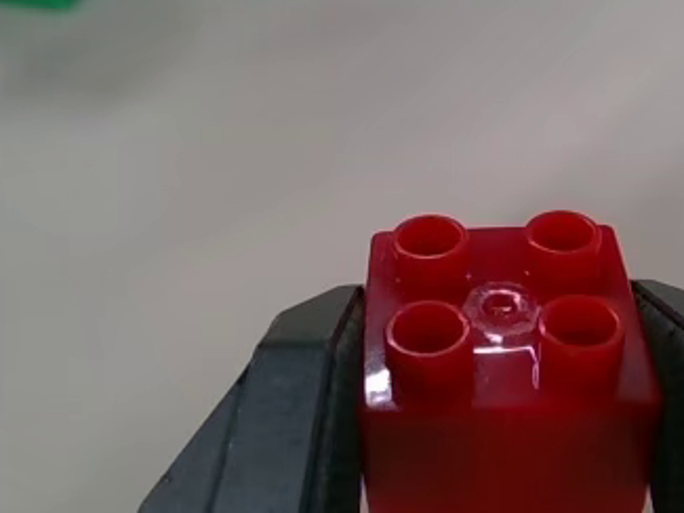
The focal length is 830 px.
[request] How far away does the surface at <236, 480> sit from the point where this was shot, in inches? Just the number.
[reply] 2.5
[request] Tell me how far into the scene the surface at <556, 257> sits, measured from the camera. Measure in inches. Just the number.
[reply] 3.6
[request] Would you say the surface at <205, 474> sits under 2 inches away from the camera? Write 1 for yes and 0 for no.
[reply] 0
